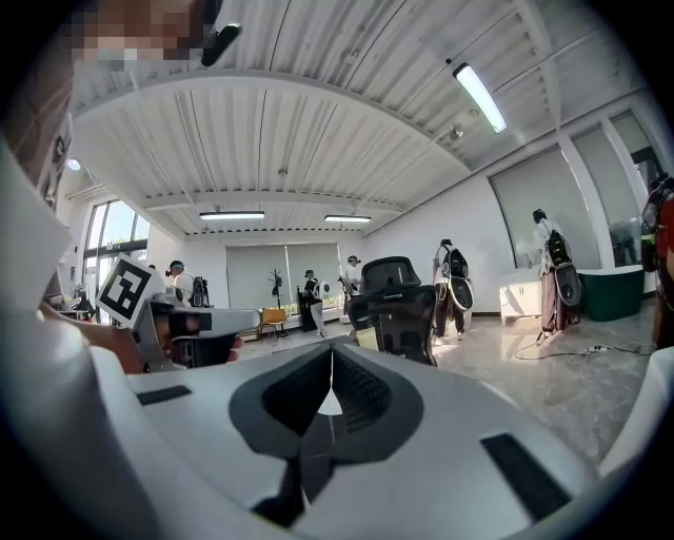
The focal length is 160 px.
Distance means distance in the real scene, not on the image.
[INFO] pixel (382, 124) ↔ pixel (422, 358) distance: 2.40 meters
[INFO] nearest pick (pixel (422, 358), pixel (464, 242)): pixel (422, 358)
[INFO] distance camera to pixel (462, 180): 2.53 meters
